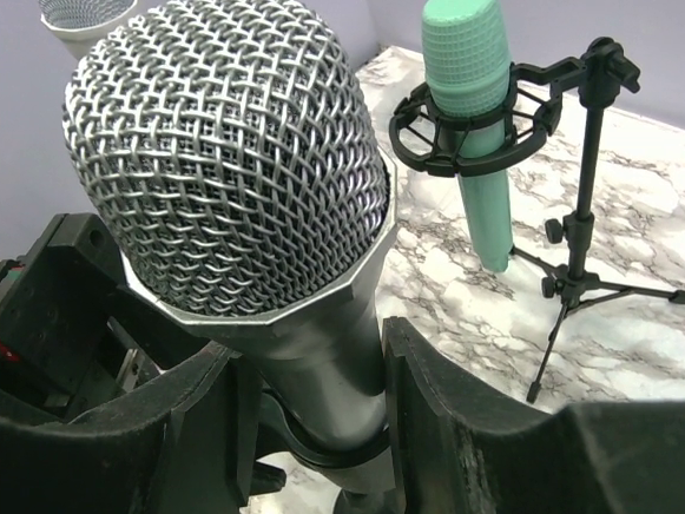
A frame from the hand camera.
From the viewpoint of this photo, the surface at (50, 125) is 0.678 metres away.
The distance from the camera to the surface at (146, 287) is 0.085 metres.
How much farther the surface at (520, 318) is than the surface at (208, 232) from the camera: 0.439 metres.
